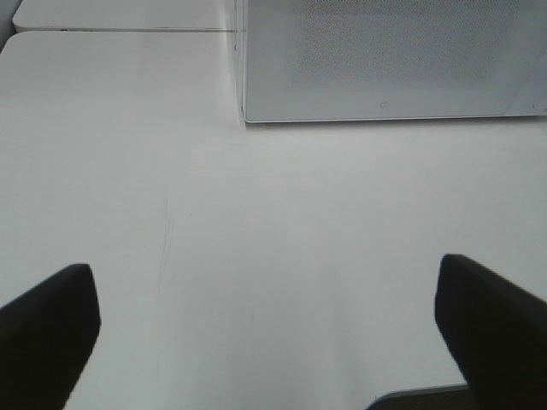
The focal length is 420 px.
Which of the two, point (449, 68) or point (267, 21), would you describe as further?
point (449, 68)

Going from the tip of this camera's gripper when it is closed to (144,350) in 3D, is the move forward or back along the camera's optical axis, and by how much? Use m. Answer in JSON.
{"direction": "forward", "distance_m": 0.242}

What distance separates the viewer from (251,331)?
14.88 inches

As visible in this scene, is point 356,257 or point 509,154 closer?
point 356,257

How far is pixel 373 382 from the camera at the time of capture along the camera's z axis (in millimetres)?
355

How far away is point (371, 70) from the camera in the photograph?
20.23 inches

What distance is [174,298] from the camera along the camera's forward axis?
39.6cm

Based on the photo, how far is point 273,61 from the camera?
1.597 ft

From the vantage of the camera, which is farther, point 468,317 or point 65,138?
point 65,138

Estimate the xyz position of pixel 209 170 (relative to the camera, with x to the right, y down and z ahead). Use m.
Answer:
(-0.076, -0.019, 0.512)

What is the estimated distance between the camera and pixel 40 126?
0.55 m

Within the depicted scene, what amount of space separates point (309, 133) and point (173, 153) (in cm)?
18.0

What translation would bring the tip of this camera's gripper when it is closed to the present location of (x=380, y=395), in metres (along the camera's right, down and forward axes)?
(0.089, 0.140, 0.228)

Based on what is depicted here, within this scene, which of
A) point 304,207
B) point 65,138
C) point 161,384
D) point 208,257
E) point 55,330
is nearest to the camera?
point 55,330

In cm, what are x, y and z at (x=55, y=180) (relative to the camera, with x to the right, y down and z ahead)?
(-24.8, -0.7, 48.9)

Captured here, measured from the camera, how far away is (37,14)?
29.82 inches

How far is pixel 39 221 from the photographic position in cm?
44.9

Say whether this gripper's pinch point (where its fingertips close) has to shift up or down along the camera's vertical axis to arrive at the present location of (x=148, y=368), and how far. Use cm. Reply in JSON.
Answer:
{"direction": "down", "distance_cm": 12.0}

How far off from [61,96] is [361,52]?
412 mm

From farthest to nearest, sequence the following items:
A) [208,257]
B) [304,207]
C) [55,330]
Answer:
[304,207], [208,257], [55,330]

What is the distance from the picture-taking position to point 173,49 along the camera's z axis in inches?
27.31

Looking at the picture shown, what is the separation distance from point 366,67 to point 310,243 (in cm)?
22.6

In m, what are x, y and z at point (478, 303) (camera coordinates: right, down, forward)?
(0.049, 0.028, 0.101)

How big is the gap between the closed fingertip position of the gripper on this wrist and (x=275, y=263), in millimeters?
310

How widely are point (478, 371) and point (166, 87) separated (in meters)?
0.59

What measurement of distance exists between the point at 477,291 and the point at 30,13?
2.888 ft

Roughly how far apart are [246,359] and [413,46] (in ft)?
1.27
